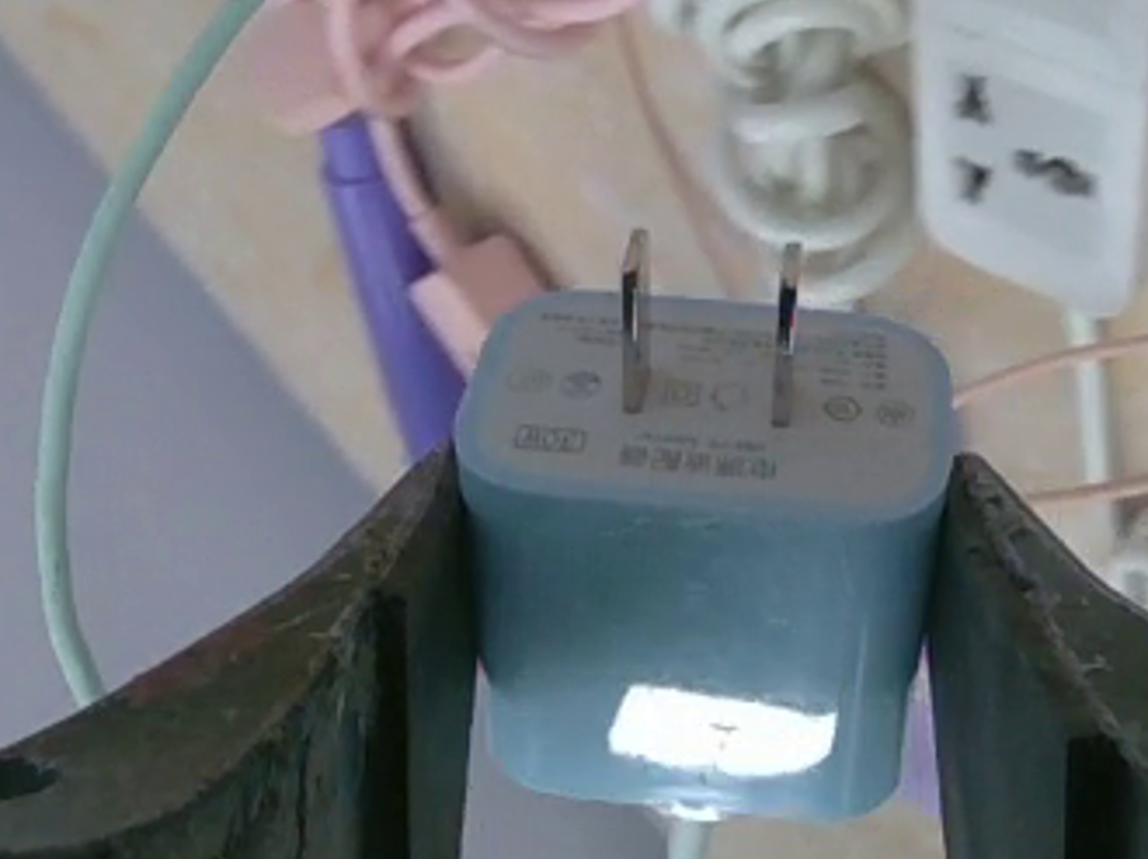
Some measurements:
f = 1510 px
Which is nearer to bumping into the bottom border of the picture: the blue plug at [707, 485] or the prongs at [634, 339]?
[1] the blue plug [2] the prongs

[1]

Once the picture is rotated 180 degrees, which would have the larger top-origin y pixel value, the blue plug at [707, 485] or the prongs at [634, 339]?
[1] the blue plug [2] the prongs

[2]

